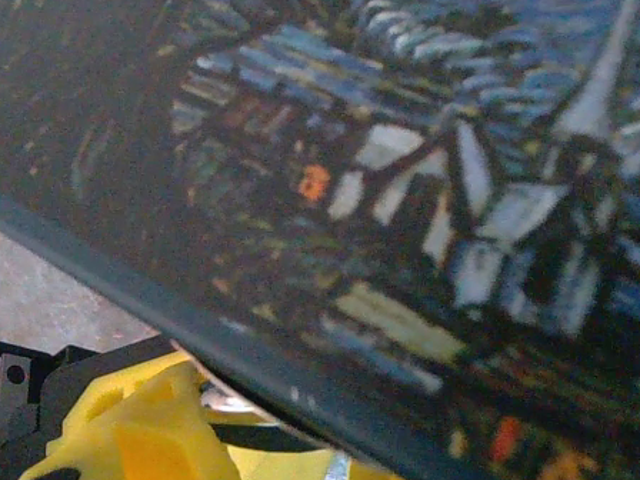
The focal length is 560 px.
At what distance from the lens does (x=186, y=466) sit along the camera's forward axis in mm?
71

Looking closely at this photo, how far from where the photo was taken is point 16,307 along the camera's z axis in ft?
1.53

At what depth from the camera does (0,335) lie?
51.1 cm

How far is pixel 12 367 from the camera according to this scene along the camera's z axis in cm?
17.0

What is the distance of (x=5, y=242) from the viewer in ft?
1.40

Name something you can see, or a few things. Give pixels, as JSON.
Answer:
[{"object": "Starry-Night tin", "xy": [410, 145]}]

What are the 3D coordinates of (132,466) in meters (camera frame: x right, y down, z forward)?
(-0.022, 0.026, 0.066)

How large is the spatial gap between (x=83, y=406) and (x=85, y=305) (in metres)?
0.27

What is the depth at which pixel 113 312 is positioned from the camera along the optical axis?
0.36 meters

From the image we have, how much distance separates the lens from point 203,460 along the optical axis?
0.237 feet

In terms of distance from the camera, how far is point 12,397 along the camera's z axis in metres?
0.17

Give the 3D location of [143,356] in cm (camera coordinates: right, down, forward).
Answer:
(-4.4, 2.9, 14.0)
